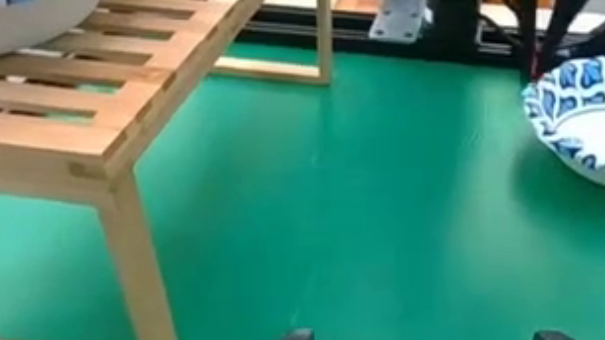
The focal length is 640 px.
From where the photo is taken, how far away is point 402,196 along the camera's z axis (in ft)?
1.621

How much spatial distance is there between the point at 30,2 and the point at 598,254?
0.373m

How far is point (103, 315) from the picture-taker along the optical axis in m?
0.407

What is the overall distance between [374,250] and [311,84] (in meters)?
0.248

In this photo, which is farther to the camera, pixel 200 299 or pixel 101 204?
pixel 200 299

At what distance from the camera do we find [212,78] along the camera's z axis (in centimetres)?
66.3

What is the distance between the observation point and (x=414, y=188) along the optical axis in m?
0.501

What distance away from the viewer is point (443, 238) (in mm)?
452

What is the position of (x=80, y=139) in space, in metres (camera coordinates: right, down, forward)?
(-0.085, -0.011, 0.259)

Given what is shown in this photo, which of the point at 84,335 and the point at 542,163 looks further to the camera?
the point at 542,163

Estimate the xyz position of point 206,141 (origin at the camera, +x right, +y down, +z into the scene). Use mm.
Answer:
(-80, -23, 568)

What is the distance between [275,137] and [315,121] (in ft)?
0.140

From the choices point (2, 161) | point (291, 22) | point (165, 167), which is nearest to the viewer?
point (2, 161)

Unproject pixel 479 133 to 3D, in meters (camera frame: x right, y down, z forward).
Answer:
(0.157, -0.032, 0.562)

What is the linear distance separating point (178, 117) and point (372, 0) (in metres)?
0.326

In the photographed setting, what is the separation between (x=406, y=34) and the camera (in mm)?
690

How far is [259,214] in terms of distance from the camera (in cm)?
48.4

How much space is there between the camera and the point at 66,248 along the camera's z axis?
1.514 ft

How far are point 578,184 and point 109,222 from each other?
37.4 cm

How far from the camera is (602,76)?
57.8cm

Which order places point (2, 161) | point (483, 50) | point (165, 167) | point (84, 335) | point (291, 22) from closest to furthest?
point (2, 161) → point (84, 335) → point (165, 167) → point (483, 50) → point (291, 22)

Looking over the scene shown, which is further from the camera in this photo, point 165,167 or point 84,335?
point 165,167

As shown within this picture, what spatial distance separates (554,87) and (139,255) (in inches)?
16.44
